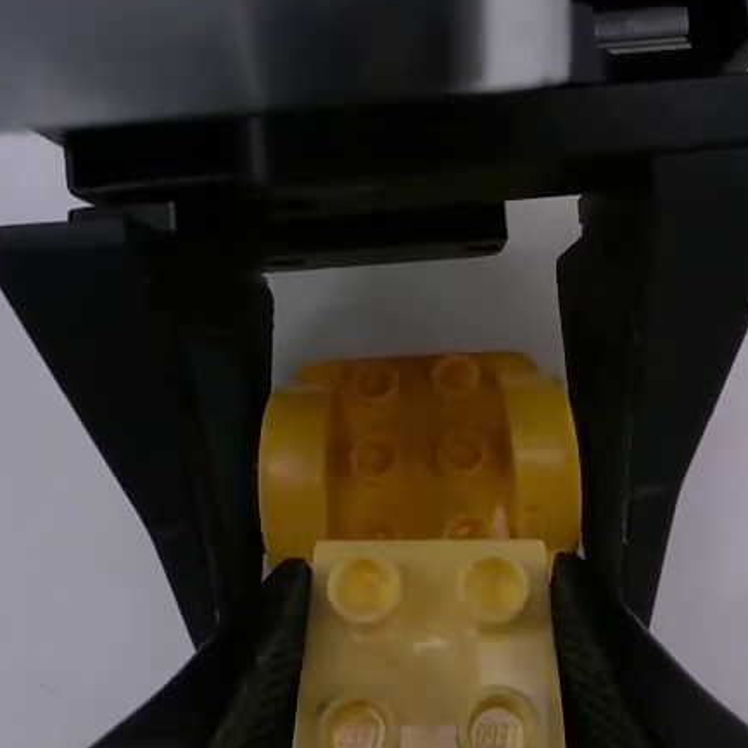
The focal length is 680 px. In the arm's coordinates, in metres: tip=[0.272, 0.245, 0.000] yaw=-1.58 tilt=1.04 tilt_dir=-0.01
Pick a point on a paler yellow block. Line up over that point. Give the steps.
Paler yellow block: pixel (429, 653)
Spot straight below the gripper: (433, 594)
Gap right in the picture ≈ -0.001 m
Gap up in the picture ≈ -0.009 m
Picture right, in the arm's axes = (cos(yaw), sin(yaw)) = (cos(-1.58), sin(-1.58)) = (-0.009, -1.000)
Picture up, in the arm's axes = (-sin(yaw), cos(yaw)) = (1.000, -0.009)
Move = gap right * picture right + gap up * picture up = -0.001 * (-0.009, -1.000) + (-0.009) * (1.000, -0.009) = (-0.009, 0.001) m
Target = tip + move = (0.272, 0.245) + (-0.009, 0.001) = (0.263, 0.246) m
Distance to move = sqrt((-0.009)^2 + 0.001^2) = 0.009 m
Lined up already (within 0.02 m)? 0.009 < 0.02, so yes
